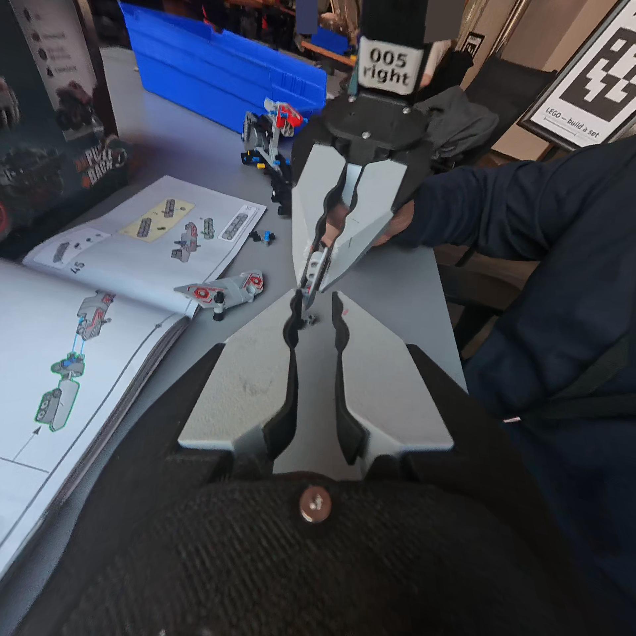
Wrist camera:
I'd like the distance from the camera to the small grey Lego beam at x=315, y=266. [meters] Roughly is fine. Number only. 0.14
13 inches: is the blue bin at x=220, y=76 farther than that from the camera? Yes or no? Yes
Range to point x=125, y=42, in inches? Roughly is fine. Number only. 63
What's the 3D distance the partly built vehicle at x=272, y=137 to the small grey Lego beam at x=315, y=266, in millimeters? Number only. 301
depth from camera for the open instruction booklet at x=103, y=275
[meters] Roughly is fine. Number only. 0.20
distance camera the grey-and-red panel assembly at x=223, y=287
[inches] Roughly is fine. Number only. 8
